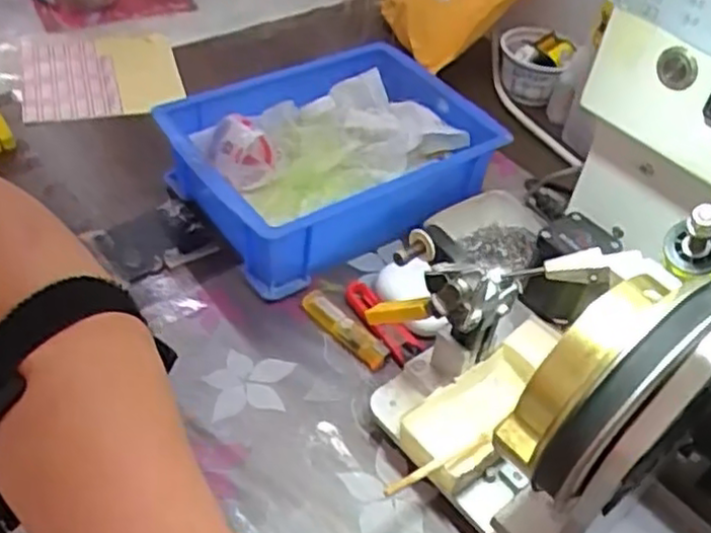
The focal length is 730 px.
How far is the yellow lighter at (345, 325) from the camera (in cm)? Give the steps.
Endpoints: (304, 296), (384, 363)
Real span ~ 7.5 cm
Span in the image = sqrt((384 - 304)**2 + (363 - 296)**2) = 104 px
Distance = focal length * real span / span in the image = 730 * 7.5 / 104 = 52.6 cm
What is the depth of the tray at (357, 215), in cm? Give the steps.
Endpoints: (154, 109), (511, 141)
Real span ~ 31.0 cm
Span in the image = sqrt((511 - 154)**2 + (141 - 109)**2) = 358 px
Distance = focal length * real span / span in the image = 730 * 31.0 / 358 = 63.2 cm
